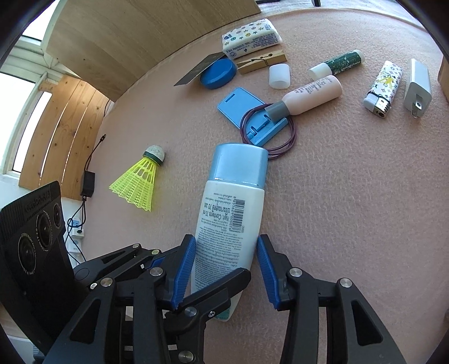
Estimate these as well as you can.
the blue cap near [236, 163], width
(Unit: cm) 3.9
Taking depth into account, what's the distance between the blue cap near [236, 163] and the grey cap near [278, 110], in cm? 5.9
